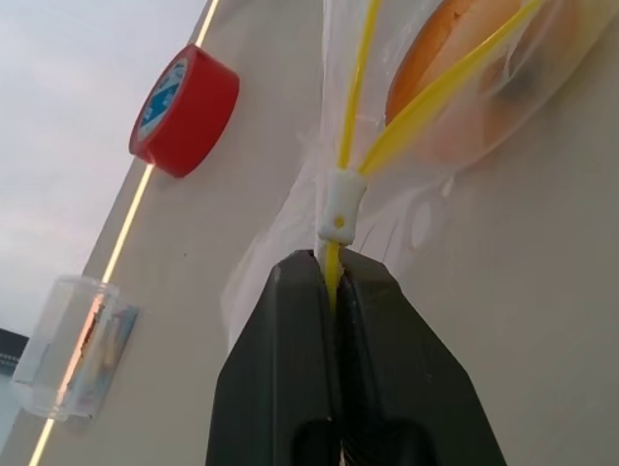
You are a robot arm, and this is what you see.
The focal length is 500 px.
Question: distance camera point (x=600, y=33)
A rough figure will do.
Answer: 0.17 m

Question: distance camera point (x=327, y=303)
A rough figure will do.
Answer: 0.07 m

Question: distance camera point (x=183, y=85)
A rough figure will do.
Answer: 0.39 m

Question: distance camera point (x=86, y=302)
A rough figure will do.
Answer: 0.38 m

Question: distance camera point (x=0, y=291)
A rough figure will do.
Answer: 0.69 m

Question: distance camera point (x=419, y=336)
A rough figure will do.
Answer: 0.07 m

